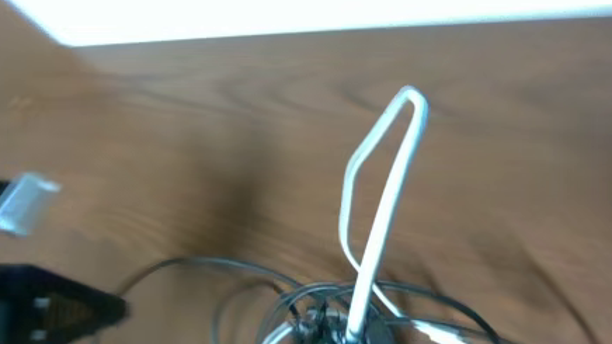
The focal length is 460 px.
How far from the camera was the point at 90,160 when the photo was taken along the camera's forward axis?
692 millimetres

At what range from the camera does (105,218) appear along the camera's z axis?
0.604 meters

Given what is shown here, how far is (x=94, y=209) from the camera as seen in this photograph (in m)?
0.626

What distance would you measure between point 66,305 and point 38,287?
0.024 m

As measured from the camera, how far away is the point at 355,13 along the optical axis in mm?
563

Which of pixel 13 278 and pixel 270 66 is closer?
pixel 13 278

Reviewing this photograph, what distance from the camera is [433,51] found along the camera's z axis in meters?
0.491

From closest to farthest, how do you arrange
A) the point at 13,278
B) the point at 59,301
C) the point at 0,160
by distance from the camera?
the point at 13,278 → the point at 59,301 → the point at 0,160

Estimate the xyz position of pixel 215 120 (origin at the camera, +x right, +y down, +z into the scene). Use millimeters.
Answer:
(-116, -67, 604)

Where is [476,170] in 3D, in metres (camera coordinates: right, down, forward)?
(0.152, -0.001, 0.396)

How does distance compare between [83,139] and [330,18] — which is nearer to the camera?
[330,18]

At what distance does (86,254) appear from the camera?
586 millimetres

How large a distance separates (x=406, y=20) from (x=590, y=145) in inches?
10.33

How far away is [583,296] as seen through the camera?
30.7 centimetres

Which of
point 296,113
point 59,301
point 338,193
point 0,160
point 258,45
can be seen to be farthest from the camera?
point 0,160

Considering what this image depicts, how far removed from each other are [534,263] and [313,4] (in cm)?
40.6

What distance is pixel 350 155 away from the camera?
47.0 centimetres

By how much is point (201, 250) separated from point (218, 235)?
0.025 metres

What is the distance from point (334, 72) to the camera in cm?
54.6

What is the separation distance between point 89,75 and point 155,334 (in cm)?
54.8

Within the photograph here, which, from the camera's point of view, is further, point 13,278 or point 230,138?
point 230,138

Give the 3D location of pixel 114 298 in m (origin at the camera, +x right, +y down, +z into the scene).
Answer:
(-0.148, 0.098, 0.360)

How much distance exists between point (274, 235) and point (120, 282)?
8.02 inches
